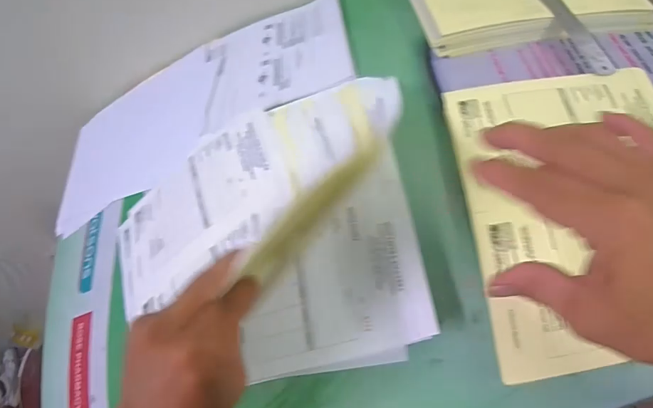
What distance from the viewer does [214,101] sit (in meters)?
0.555

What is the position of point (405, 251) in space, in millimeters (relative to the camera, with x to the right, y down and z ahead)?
(61, 36, 333)

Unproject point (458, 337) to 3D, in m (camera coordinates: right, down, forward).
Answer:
(0.100, 0.101, 0.312)

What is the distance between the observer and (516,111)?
37.7cm

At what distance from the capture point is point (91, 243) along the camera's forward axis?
52.1 cm

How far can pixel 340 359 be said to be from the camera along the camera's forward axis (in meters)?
0.318

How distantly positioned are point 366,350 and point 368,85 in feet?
0.832

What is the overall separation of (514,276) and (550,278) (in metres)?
0.019

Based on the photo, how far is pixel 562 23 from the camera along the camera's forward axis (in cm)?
41.9

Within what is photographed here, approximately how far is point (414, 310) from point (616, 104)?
28.1cm

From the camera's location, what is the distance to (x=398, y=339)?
308mm

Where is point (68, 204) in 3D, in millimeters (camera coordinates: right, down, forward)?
(-400, -19, 589)

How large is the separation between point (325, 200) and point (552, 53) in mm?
371

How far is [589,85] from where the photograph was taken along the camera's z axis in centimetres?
36.6

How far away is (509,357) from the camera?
0.890 feet

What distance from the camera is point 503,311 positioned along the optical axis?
0.288 meters
